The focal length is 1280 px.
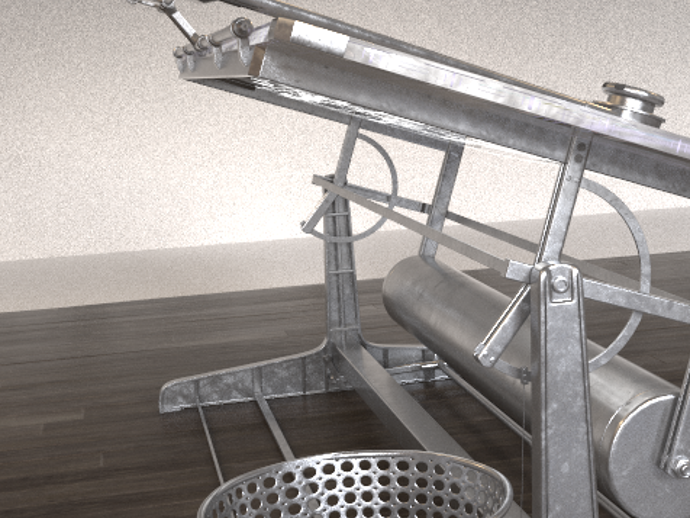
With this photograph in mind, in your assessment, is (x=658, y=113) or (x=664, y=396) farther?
(x=658, y=113)

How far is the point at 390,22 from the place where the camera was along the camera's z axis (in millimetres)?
6687

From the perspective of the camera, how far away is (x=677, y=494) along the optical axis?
1863 mm

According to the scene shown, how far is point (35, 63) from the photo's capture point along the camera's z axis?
252 inches

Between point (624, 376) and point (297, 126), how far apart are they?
4.84 metres

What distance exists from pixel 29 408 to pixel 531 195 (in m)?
3.98

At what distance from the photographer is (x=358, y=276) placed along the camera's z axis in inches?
212

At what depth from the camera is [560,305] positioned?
5.55ft

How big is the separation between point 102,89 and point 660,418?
5038mm

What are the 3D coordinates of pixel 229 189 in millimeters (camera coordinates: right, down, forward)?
(-587, -359, 6656)

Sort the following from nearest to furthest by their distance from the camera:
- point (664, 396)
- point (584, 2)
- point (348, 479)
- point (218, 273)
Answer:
point (664, 396) < point (348, 479) < point (218, 273) < point (584, 2)

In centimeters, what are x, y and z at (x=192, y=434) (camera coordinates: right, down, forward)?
(-36, 42, 314)

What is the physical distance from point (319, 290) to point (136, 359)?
117 centimetres

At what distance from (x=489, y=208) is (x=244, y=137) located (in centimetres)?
137

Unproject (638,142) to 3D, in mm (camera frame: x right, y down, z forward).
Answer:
(353, -139, 1519)

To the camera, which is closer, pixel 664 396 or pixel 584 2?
pixel 664 396

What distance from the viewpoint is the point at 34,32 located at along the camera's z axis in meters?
6.38

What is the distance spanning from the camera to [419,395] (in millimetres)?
3361

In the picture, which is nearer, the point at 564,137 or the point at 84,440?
the point at 564,137

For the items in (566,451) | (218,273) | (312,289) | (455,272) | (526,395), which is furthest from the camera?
(218,273)

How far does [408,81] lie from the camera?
155cm

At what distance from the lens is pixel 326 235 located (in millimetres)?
3341

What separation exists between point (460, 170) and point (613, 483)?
5088mm
